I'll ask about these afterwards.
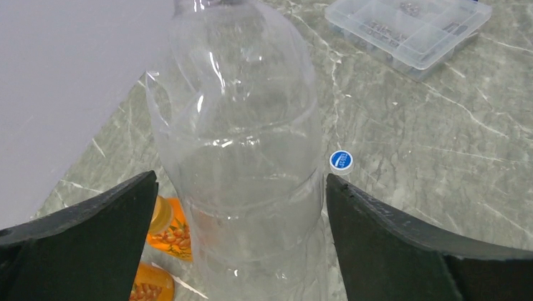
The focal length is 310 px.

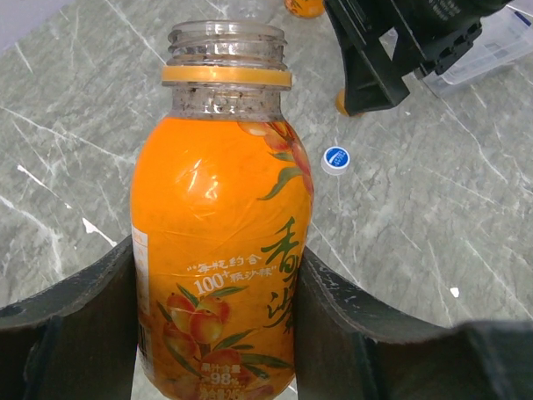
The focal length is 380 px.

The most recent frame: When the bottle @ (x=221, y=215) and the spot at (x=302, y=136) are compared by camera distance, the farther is the spot at (x=302, y=136).
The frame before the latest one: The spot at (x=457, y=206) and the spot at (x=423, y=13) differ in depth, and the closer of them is the spot at (x=457, y=206).
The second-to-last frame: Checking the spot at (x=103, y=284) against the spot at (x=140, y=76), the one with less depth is the spot at (x=103, y=284).
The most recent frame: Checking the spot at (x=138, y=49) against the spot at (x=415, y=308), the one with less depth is the spot at (x=415, y=308).
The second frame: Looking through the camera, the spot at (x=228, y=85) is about 0.101m away.
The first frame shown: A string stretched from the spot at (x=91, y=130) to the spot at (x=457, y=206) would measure 0.604m.
